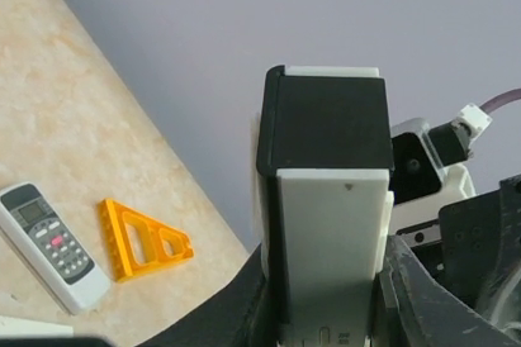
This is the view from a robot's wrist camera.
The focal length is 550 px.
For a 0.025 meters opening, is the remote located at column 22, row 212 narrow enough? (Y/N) N
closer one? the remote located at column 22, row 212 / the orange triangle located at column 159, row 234 the remote
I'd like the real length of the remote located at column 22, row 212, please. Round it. about 13 centimeters
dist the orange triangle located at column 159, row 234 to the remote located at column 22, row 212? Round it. about 18 centimeters
